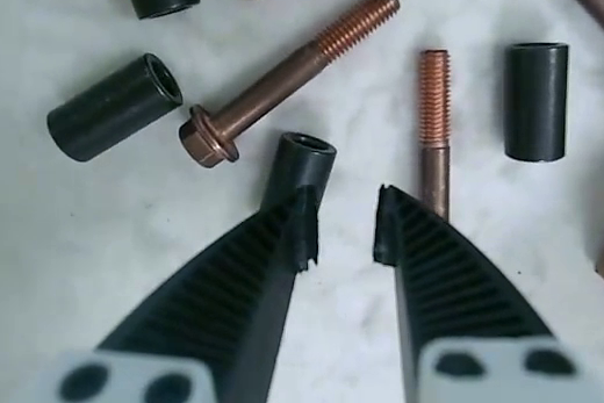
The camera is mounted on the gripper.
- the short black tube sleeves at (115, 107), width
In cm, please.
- Approximately 1.7cm
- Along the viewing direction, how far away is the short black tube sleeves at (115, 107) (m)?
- Approximately 0.144m
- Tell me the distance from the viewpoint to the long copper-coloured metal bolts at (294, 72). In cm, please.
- Approximately 15.0cm
